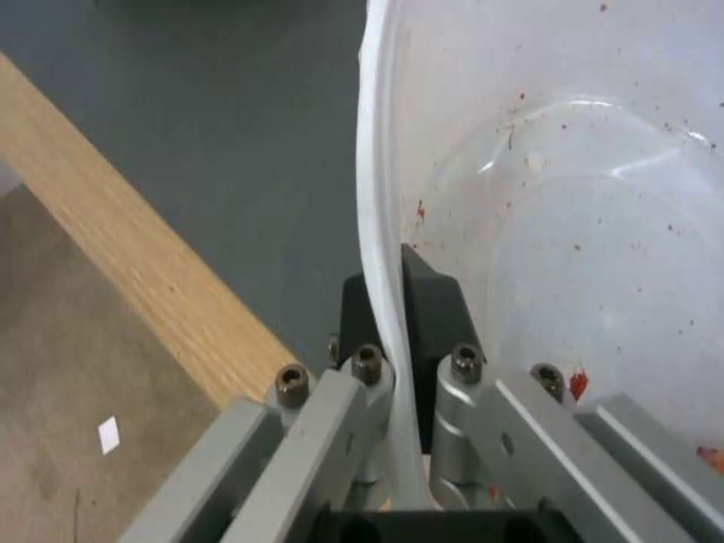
How far off is the point at column 206, row 204 from whoever took this picture?
1) 14.0 cm 2) 20.7 cm
Answer: 2)
What's the straight distance from the point at column 600, row 59 over to the point at column 10, row 247?
1) 157.6 cm 2) 244.0 cm
Answer: 1)
Which object lies further away from the lens, the point at column 600, row 59 or the point at column 183, row 194?
1) the point at column 600, row 59 2) the point at column 183, row 194
Answer: 2)
Measure how far the point at column 602, row 477 and the point at column 183, row 194 are from each other.
1) 12.3 cm 2) 7.0 cm 3) 4.0 cm 4) 21.6 cm
Answer: 4)
Which lies at the greater depth: the point at column 103, row 381 or the point at column 602, row 477?
1) the point at column 103, row 381 2) the point at column 602, row 477
Answer: 1)
